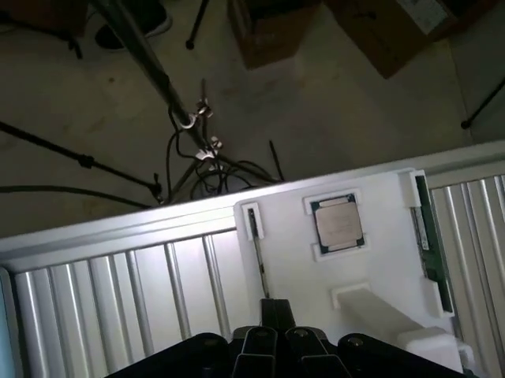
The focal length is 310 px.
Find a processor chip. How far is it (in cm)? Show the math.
Location: (335, 214)
Edges: (332, 199), (343, 249)
Apparent size = √((343 − 332)² + (249 − 199)²) = 51 px
Actual size ≈ 5.0 cm
Distance from the camera = focal length × actual size / apparent size = 310 × 5.0 / 51 = 30.4 cm
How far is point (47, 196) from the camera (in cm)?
112.2
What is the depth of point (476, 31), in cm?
111.6
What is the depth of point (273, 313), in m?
0.134
